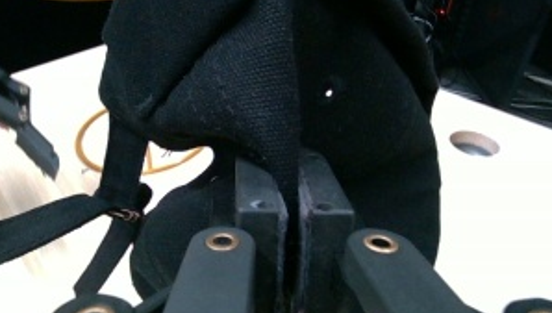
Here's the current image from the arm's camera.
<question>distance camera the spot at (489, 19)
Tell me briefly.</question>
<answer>The spot at (489, 19) sits 1662mm from the camera.</answer>
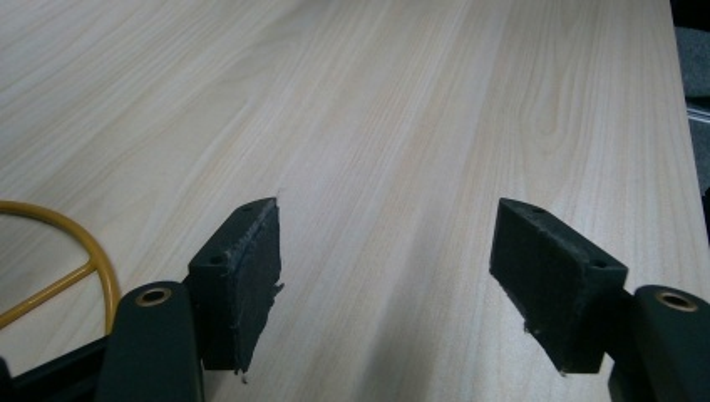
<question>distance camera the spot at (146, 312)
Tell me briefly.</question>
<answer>The spot at (146, 312) sits 62mm from the camera.</answer>
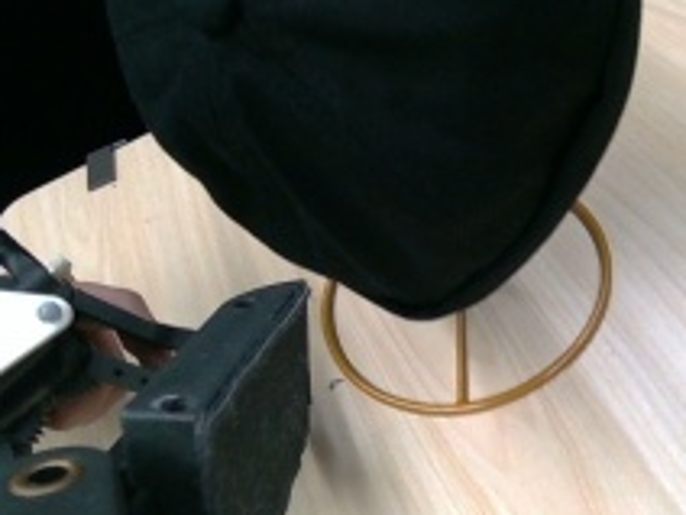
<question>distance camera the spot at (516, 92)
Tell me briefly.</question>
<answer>The spot at (516, 92) sits 194mm from the camera.</answer>
